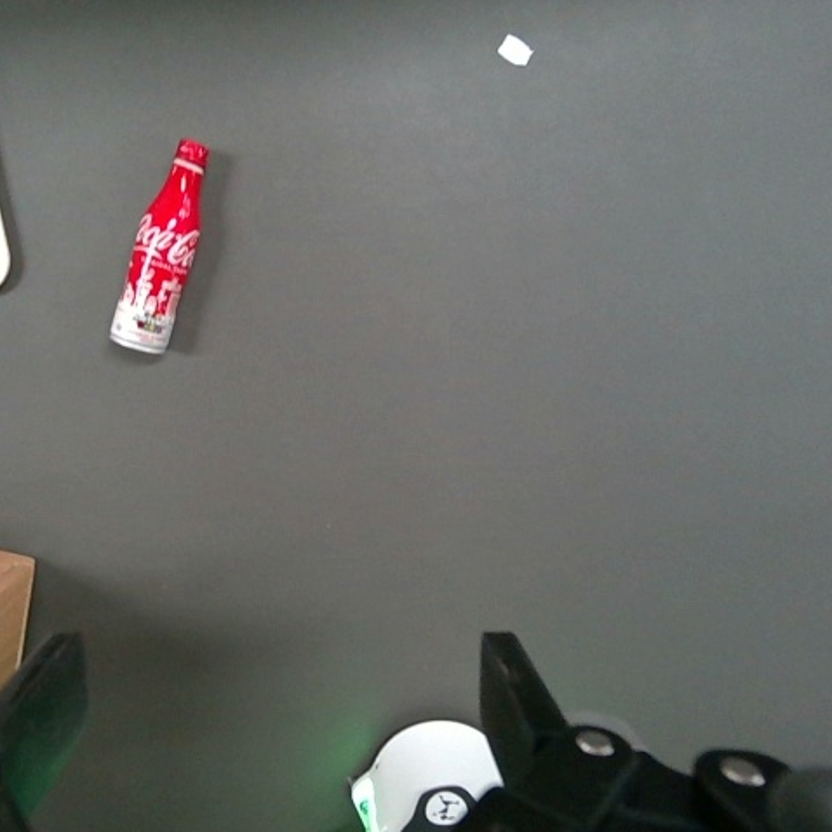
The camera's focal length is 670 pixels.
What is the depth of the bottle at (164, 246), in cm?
58.6
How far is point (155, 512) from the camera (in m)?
0.665
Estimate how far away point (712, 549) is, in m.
0.669
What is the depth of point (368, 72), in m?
0.601
